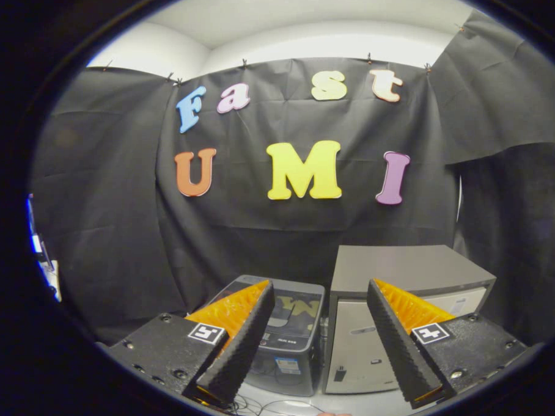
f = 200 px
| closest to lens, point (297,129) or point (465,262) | Point (465,262). |
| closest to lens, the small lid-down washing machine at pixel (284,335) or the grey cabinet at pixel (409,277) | The grey cabinet. |
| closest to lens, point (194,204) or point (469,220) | Point (469,220). |
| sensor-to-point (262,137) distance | 972 millimeters. |
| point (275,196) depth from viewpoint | 974 millimeters. |
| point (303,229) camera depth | 969 millimeters. |
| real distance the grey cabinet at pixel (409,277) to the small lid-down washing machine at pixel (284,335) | 394 millimeters. |
